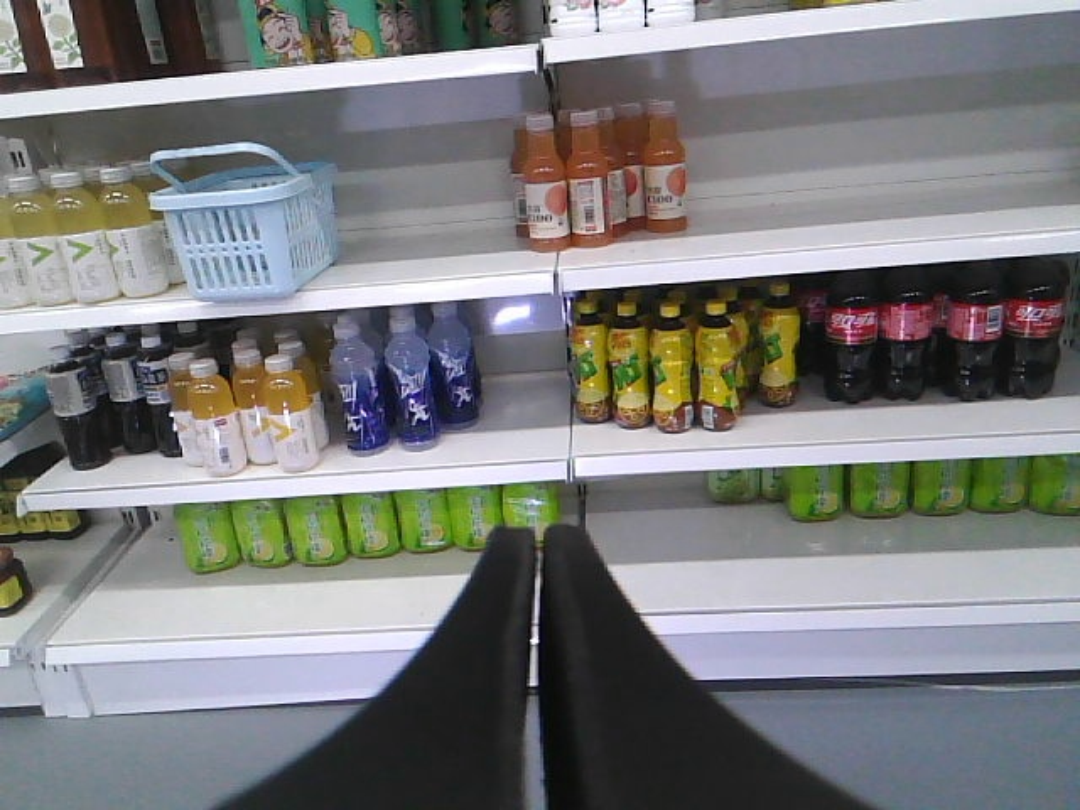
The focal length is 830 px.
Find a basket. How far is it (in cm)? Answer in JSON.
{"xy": [243, 230], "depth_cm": 112.4}
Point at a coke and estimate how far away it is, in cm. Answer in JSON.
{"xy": [918, 334], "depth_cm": 131.0}
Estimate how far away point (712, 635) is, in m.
1.324
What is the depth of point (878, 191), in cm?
143.8
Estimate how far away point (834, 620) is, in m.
1.286
